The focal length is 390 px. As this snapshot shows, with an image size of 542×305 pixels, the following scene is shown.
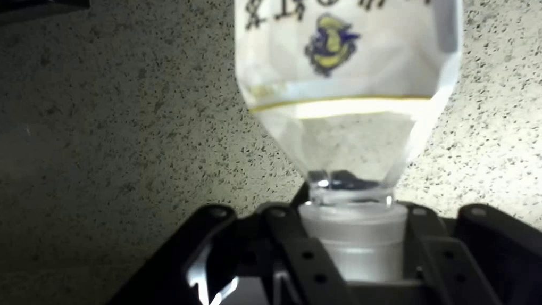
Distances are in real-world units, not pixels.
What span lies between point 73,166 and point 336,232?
0.374 metres

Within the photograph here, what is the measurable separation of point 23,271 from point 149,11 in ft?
1.047

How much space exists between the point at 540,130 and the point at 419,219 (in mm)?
297

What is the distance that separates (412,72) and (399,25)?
1.5cm

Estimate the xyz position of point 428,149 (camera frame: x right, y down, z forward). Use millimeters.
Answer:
(145, -3, 363)

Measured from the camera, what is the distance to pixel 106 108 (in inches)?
15.86

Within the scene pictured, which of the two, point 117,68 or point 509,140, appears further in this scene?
point 117,68

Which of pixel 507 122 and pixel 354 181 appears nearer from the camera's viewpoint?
pixel 354 181

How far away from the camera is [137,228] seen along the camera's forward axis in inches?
16.03

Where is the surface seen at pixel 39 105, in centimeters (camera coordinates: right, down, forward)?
(-24.8, -5.0, 41.2)

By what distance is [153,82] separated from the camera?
0.394 m

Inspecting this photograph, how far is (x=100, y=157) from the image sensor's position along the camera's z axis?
16.04 inches

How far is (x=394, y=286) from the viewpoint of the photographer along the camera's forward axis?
9.4 centimetres

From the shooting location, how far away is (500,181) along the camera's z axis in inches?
14.06

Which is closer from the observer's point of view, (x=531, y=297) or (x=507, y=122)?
(x=531, y=297)

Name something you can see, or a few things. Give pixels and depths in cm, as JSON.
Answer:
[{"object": "bottle", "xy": [347, 46], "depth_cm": 12.7}]

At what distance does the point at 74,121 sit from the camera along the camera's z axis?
40.8 centimetres

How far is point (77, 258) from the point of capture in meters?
0.419
